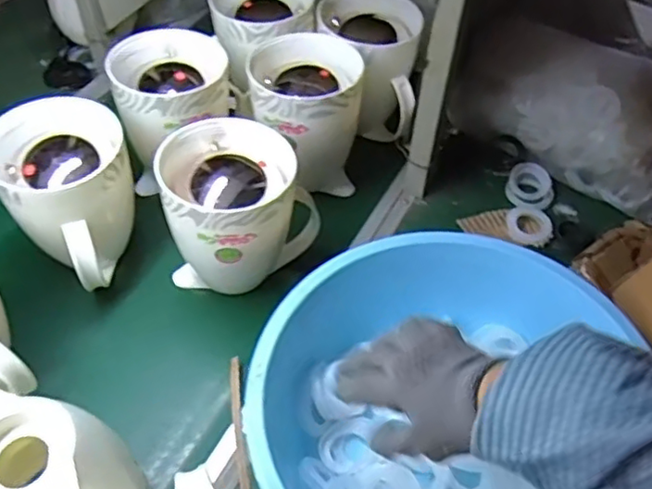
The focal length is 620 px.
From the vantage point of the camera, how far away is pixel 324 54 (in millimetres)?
839

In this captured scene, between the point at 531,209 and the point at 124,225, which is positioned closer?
the point at 124,225

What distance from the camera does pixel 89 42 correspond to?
3.426 feet

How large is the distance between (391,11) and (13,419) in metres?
0.728

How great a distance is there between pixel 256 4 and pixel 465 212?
0.445 metres

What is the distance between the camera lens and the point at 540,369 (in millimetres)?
383

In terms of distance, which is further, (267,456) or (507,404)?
(267,456)

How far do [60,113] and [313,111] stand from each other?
30.1 centimetres

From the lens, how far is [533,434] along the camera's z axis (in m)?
0.369

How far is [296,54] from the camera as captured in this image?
0.851 meters

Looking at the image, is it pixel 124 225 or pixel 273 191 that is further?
pixel 124 225

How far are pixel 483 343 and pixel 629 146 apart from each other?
15.00 inches

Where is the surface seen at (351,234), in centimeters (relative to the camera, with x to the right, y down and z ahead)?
(3.6, -1.4, 87.0)

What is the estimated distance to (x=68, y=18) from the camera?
3.409 ft

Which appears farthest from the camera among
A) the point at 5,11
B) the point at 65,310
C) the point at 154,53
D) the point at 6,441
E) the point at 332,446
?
the point at 5,11

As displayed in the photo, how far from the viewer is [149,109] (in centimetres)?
76.6

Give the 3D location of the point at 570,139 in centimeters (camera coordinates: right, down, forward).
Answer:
(35.2, -15.1, 88.6)

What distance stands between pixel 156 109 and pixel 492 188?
1.634 feet

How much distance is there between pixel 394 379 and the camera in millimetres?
446

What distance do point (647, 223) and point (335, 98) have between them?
1.580 feet

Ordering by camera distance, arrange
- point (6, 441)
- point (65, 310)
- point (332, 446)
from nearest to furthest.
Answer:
1. point (6, 441)
2. point (332, 446)
3. point (65, 310)

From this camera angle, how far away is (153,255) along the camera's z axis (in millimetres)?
820

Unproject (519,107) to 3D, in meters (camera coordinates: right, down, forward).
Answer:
(0.279, -0.197, 0.890)
